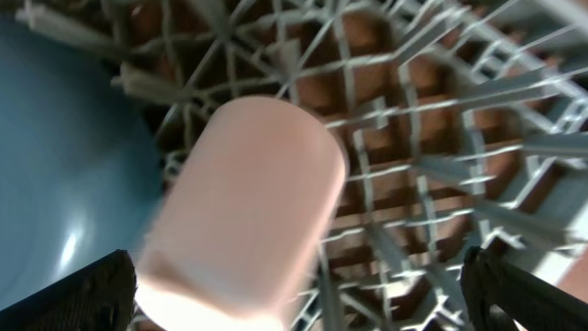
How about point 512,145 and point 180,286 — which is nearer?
point 180,286

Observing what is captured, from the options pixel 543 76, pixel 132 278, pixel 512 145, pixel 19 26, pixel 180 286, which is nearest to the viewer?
pixel 132 278

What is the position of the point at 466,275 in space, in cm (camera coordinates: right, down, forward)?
(4.8, 3.0, 9.3)

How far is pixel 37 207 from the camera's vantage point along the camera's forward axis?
154 mm

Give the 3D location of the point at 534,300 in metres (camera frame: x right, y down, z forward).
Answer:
(0.047, 0.027, 0.066)

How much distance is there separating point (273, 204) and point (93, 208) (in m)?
0.098

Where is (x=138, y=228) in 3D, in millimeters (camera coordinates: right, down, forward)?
(-89, 36, 191)

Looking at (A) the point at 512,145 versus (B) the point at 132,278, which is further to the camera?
(A) the point at 512,145

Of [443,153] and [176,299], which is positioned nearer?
[176,299]

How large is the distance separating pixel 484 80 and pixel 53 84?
10.00 inches

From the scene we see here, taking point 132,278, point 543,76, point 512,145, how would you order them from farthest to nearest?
point 512,145 > point 543,76 > point 132,278

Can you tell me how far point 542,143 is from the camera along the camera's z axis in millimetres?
209

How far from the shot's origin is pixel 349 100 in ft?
0.744

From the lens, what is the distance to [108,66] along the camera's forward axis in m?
0.217

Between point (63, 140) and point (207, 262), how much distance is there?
99 mm

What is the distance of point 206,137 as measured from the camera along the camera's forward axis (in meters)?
0.151

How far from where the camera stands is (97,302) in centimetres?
8.2

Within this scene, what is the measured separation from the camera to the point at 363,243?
0.247 metres

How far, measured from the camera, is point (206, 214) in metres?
0.131

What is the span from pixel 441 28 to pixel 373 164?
0.112 m

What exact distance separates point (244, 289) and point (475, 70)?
203mm

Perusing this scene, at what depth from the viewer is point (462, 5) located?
0.726 feet

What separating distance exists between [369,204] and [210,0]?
0.162m
